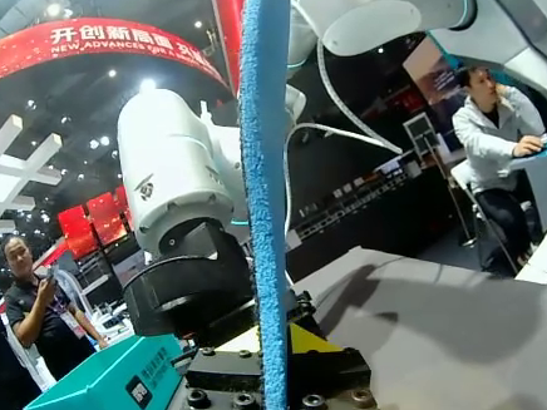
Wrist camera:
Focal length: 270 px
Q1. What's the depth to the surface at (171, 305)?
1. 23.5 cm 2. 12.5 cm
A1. 2. 12.5 cm

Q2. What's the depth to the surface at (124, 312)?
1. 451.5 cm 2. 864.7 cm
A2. 1. 451.5 cm

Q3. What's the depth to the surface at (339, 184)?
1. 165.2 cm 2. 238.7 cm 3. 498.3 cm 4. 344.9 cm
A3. 2. 238.7 cm

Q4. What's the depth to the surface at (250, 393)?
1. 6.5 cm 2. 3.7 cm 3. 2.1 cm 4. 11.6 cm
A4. 1. 6.5 cm

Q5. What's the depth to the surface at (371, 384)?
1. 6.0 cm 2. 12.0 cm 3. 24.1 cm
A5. 3. 24.1 cm

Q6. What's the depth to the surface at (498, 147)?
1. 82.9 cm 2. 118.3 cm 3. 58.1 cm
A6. 1. 82.9 cm

